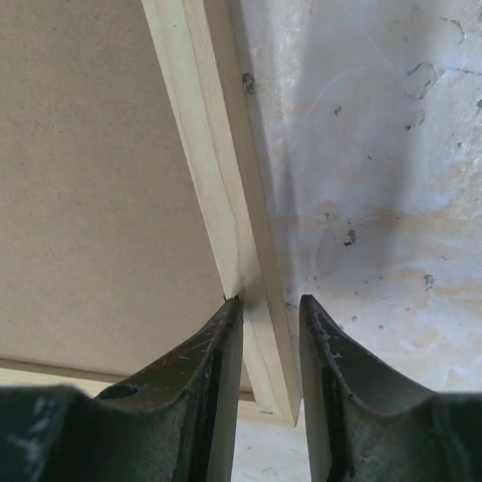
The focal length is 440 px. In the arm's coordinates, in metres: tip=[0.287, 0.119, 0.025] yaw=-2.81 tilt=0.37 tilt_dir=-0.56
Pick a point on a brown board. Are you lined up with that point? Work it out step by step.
Brown board: at (35, 260)
Going straight down, the gripper lands at: (272, 298)
Offset right in the image: about -0.103 m
Offset up in the image: about -0.006 m, after correcting for the viewing angle (in raw pixels, the point is above the landing spot)
Image right, in the arm's axes = (cos(yaw), sin(yaw)) = (cos(-2.81), sin(-2.81)) = (-0.946, -0.326)
Image up, in the arm's axes = (-sin(yaw), cos(yaw)) = (0.326, -0.946)
Move = offset right * image right + offset up * image up = -0.103 * (-0.946, -0.326) + (-0.006) * (0.326, -0.946) = (0.095, 0.039) m
Target = tip + move = (0.287, 0.119) + (0.095, 0.039) = (0.382, 0.158) m
Distance to move = sqrt(0.095^2 + 0.039^2) = 0.103 m
Lined up (within 0.02 m)? 0.103 >= 0.02, so no
